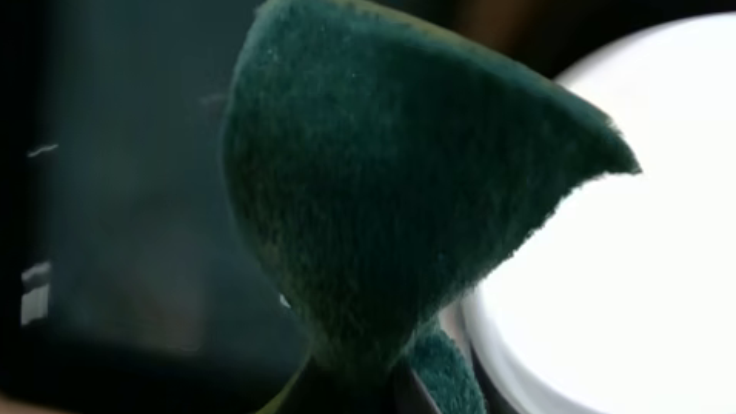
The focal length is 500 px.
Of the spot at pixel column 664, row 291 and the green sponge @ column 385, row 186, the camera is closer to the green sponge @ column 385, row 186.
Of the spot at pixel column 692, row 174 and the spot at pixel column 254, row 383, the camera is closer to the spot at pixel column 692, row 174.
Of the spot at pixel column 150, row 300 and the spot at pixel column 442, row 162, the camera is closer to the spot at pixel column 442, row 162.
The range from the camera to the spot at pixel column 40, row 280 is 24cm.
